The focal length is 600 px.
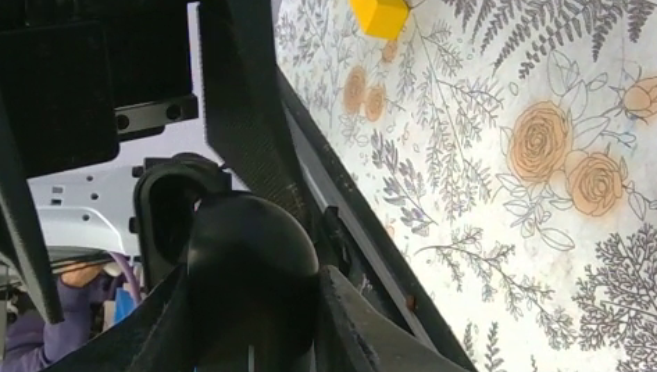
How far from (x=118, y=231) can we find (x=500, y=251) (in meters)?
0.287

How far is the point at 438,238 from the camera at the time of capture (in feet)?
1.203

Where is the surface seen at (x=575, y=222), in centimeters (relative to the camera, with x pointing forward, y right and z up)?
(27.6, 10.7, -1.6)

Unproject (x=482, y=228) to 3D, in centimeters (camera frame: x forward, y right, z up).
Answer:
(33.1, 8.1, -2.3)

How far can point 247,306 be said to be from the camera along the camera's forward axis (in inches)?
4.97

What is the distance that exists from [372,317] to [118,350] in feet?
0.144

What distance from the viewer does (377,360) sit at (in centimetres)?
8.7

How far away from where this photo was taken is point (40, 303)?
13.5 cm

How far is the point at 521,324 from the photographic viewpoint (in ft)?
0.971

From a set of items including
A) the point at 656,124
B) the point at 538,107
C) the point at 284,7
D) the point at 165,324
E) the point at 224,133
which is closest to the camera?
the point at 165,324

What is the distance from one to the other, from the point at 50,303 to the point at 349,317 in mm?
75

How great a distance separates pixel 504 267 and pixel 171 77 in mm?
193

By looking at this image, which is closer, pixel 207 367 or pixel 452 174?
pixel 207 367

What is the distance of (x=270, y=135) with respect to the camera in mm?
168

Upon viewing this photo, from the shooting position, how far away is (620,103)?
0.263m

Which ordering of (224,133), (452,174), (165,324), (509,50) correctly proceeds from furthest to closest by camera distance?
(452,174) > (509,50) > (224,133) > (165,324)

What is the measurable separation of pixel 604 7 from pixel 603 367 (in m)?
0.152

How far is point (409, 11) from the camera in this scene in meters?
0.430

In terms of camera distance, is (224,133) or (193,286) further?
(224,133)

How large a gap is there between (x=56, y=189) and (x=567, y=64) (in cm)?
36.9

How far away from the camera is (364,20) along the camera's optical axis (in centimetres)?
43.5

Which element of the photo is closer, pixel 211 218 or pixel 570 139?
pixel 211 218

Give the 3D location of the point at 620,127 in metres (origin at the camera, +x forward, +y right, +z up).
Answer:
(0.261, 0.118, 0.024)
